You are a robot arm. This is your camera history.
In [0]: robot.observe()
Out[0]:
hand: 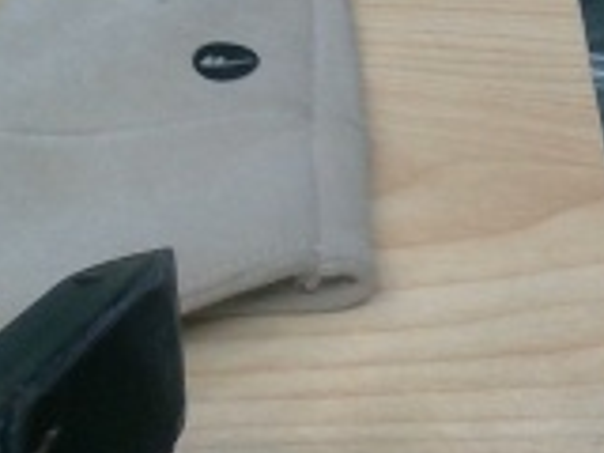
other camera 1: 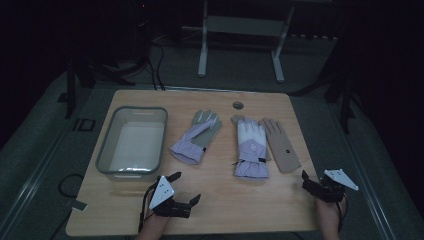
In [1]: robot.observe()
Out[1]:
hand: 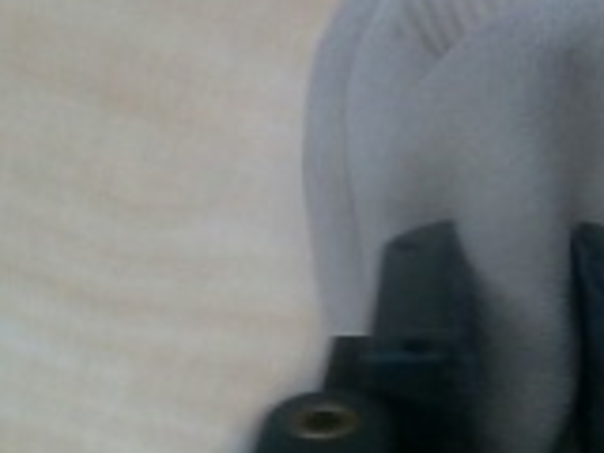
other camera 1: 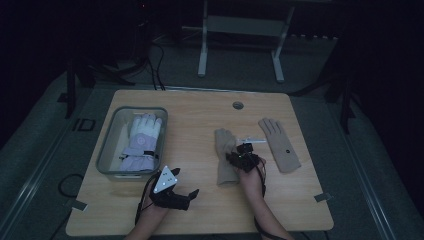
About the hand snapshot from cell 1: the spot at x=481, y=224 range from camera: 89 millimeters
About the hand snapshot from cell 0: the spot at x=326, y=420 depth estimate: 137 millimeters
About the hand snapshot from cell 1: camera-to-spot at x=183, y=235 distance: 154 millimeters
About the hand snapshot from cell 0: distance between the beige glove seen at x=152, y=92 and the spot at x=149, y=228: 40 millimeters
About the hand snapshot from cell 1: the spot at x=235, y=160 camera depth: 158 millimeters
